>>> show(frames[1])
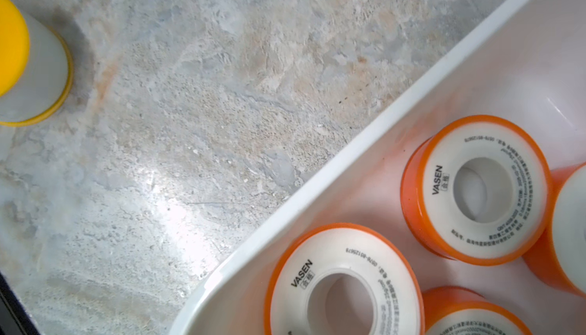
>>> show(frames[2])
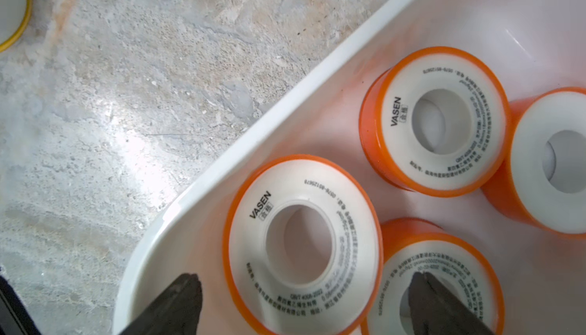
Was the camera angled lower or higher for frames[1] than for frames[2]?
higher

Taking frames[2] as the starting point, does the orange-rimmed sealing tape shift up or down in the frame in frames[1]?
down

